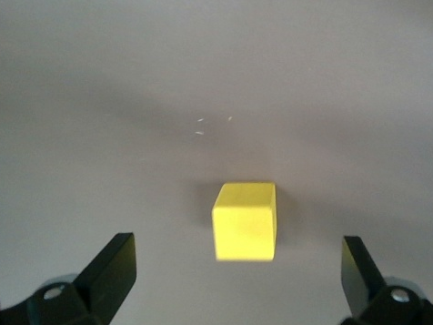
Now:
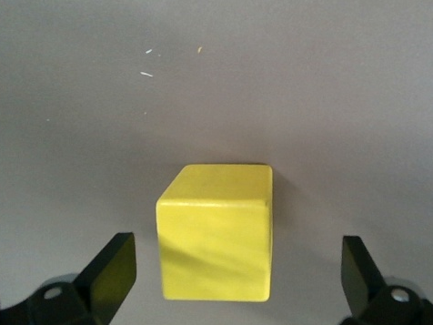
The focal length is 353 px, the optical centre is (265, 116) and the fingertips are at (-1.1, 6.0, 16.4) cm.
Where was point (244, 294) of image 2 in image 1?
[260, 256]
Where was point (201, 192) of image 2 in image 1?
[235, 201]
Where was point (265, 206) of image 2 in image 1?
[270, 209]
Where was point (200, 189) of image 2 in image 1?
[234, 200]
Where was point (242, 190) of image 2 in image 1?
[257, 199]
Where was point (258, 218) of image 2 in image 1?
[266, 216]
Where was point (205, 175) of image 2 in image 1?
[236, 190]
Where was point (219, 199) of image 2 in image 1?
[245, 205]
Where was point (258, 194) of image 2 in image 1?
[266, 201]
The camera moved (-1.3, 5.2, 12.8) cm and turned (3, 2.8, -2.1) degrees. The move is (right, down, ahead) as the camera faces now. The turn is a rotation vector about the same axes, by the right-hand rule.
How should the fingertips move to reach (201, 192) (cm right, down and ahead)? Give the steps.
In image 1: (235, 201)
Lens distortion: small, but the parallax is too slight for a reliable depth
Estimated depth ~ 15.9 cm
Right of the camera = (x - centre x) * depth / focal length = (201 - 265) * 15.9 / 353 = -2.9 cm
Down from the camera = (y - centre y) * depth / focal length = (192 - 116) * 15.9 / 353 = 3.4 cm
From the fingertips = (right, down, depth) - fingertips = (-2.9, 3.4, 15.9) - (-1.1, 6.0, 16.4) = (-1.8, -2.6, -0.5) cm
If I closed now, would that point be between the fingertips? no
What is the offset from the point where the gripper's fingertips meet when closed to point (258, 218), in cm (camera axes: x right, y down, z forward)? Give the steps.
In image 1: (266, 216)
Lens distortion: small, but the parallax is too slight for a reliable depth
Estimated depth ~ 14.8 cm
Right of the camera = (x - centre x) * depth / focal length = (258 - 265) * 14.8 / 353 = -0.3 cm
Down from the camera = (y - centre y) * depth / focal length = (218 - 116) * 14.8 / 353 = 4.3 cm
From the fingertips = (right, down, depth) - fingertips = (-0.3, 4.3, 14.8) - (-1.1, 6.0, 16.4) = (0.8, -1.7, -1.6) cm
If I closed now, would that point be between the fingertips? no
